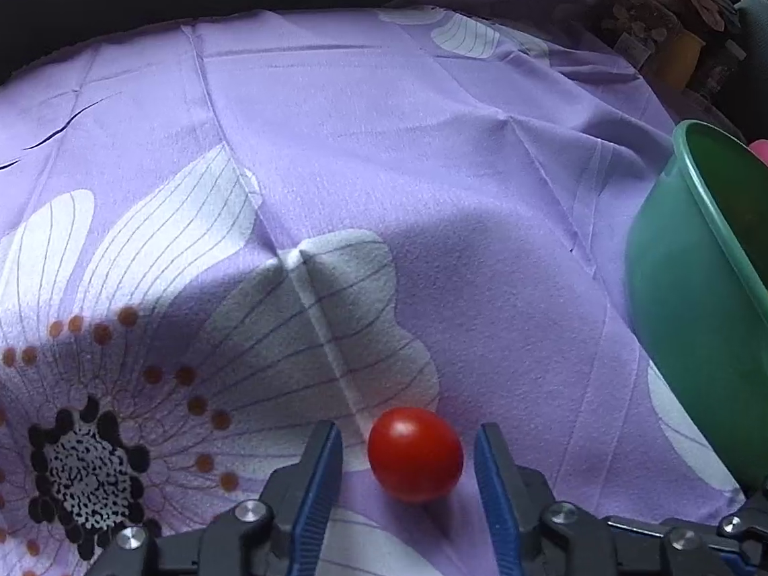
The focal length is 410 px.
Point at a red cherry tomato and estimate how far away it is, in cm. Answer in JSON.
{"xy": [415, 452], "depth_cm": 10.6}
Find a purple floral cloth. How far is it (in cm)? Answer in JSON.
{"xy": [347, 161], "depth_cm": 16.7}
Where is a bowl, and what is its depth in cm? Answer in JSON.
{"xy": [684, 267], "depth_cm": 12.4}
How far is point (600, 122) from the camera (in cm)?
24.7
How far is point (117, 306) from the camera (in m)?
0.10
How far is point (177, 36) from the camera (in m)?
0.23
